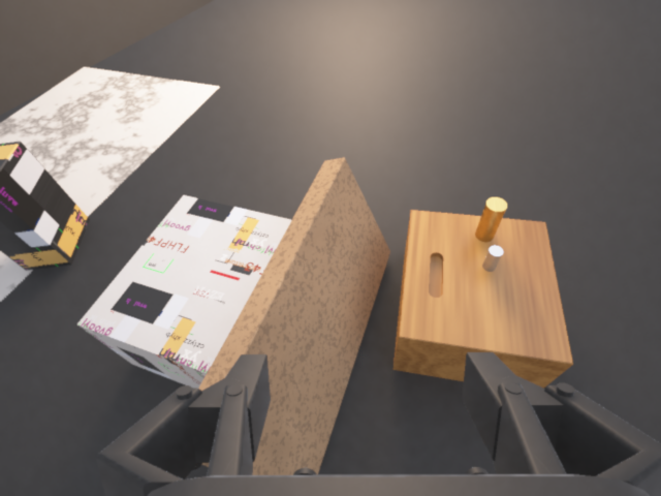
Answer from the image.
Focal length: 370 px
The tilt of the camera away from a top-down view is 38 deg.
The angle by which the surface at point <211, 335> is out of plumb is 90 deg.
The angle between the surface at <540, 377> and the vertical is 0 deg.
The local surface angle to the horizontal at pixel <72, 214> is 90 deg.
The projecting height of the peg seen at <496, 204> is 3 centimeters.
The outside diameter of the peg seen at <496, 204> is 1 centimeter.
